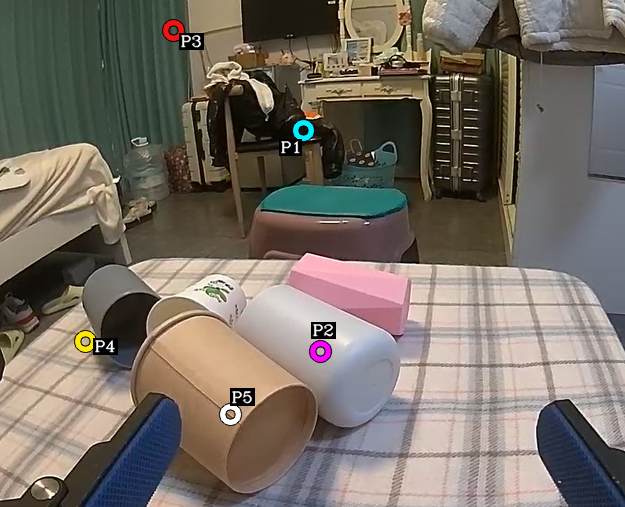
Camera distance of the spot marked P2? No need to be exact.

25 cm

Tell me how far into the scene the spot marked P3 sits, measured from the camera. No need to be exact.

299 cm

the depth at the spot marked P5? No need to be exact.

20 cm

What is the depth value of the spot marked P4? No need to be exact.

40 cm

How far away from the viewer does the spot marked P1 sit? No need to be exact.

190 cm

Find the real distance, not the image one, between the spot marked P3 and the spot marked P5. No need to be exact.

354 cm

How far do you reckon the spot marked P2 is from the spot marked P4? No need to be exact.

29 cm

